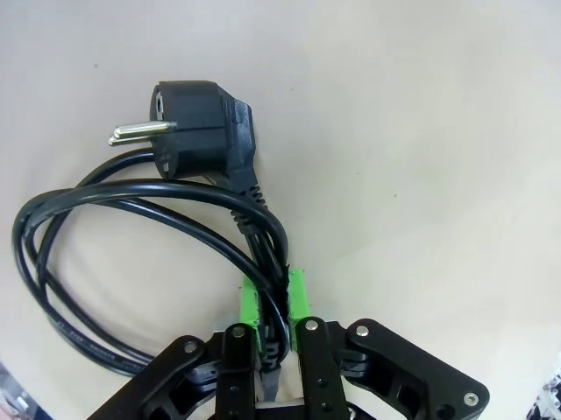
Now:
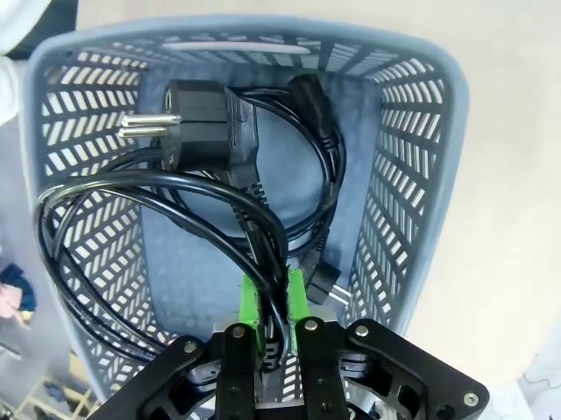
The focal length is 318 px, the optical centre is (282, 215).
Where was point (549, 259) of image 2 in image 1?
[521, 378]
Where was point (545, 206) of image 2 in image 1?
[511, 364]
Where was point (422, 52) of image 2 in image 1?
out of view
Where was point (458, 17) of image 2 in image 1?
[404, 314]
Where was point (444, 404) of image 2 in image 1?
on the gripper
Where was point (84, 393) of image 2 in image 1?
out of view
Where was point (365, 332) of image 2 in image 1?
on the gripper
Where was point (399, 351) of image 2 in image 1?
on the gripper
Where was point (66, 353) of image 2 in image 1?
out of view
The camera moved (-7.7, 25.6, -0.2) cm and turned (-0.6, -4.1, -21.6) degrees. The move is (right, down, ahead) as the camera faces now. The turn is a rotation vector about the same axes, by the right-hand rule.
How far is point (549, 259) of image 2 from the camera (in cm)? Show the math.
Match in image 1: (521, 378)
Lens distortion: too large to triangulate
Estimated depth ≈ 26.7 cm
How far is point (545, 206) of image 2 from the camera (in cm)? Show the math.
Match in image 1: (511, 364)
Lens distortion: too large to triangulate
Estimated depth ≈ 24.6 cm
